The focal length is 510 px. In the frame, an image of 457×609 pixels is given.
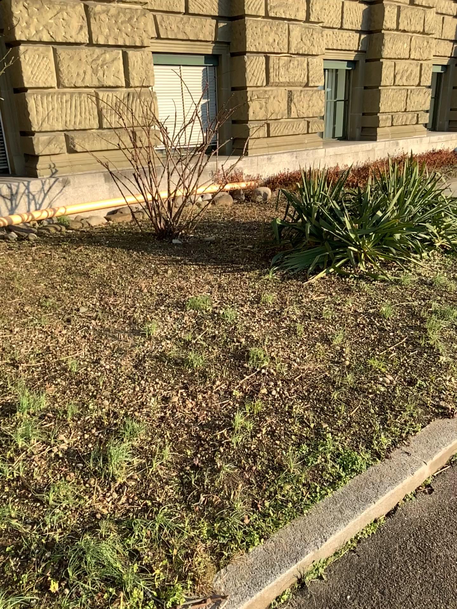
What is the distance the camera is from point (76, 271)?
14.5ft

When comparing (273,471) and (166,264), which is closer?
(273,471)

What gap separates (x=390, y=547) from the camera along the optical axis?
186cm

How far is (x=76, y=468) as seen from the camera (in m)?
2.07

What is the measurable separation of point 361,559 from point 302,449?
51 cm

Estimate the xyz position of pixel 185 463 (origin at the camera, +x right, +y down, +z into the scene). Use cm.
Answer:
(-18, 70, 212)

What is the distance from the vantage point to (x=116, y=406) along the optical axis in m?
2.52

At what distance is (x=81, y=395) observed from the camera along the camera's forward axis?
260 centimetres

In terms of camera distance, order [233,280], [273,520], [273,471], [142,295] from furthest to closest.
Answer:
[233,280]
[142,295]
[273,471]
[273,520]

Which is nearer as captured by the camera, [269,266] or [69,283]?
[69,283]

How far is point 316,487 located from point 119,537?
0.78 m

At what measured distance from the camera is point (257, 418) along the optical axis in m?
2.45

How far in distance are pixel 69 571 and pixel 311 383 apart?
1.55 m

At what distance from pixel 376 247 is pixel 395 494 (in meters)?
2.93

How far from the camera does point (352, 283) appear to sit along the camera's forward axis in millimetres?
4121

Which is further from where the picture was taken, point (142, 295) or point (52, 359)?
point (142, 295)

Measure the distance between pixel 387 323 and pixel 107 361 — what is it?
185 centimetres

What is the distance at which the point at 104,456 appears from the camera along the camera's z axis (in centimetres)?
215

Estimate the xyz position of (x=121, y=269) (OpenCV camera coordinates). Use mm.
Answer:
(-944, -258, 4504)

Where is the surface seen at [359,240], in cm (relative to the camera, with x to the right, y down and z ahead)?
(119, -52, 455)

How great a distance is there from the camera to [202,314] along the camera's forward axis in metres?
3.60

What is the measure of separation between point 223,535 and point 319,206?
3560 millimetres

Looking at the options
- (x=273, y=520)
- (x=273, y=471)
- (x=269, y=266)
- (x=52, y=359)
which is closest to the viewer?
(x=273, y=520)
